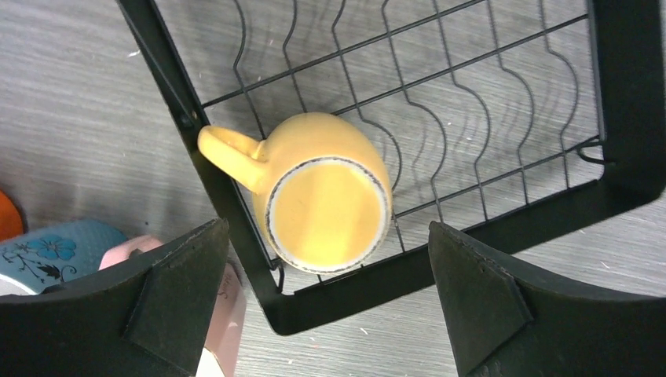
Which one's closer to my fingers, the dish rack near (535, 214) or the yellow mug?
the yellow mug

